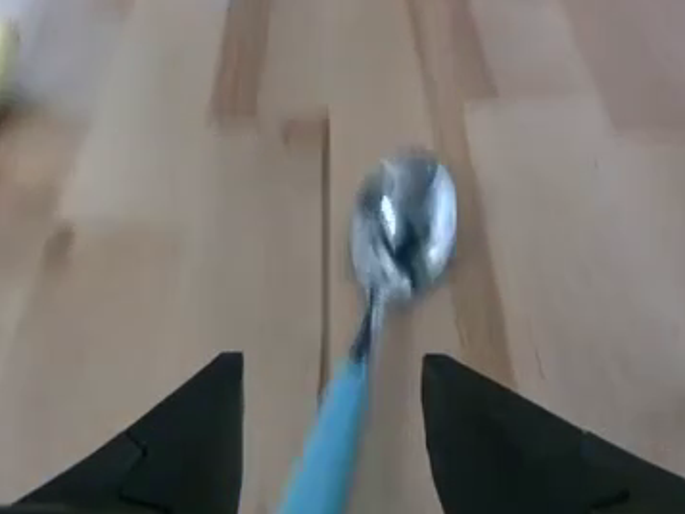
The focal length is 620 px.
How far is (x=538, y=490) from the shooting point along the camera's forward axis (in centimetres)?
7.0

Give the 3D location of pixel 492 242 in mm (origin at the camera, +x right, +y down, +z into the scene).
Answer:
(40, -4, 175)

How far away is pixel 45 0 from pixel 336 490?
26.3 cm

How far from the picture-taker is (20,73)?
9.54 inches

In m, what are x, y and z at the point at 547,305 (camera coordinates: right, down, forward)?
(0.051, 0.012, 0.162)

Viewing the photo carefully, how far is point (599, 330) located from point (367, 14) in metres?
0.158

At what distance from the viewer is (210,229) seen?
0.183 metres

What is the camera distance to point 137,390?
15.1 centimetres

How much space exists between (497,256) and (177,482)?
128mm

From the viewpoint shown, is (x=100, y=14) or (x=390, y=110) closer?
(x=390, y=110)

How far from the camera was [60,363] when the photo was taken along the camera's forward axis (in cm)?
15.6

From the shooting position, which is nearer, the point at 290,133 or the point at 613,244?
the point at 613,244

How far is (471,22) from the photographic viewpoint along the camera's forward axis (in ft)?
0.796

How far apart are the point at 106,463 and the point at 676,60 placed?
226 millimetres

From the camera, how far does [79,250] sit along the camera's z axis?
18.1 centimetres

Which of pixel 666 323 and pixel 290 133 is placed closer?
pixel 666 323

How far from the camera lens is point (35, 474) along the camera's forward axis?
0.451ft

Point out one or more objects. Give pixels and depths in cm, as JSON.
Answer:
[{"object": "blue spoon", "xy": [403, 225], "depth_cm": 16.9}, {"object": "light-blue handle", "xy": [329, 422], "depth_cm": 14.1}]
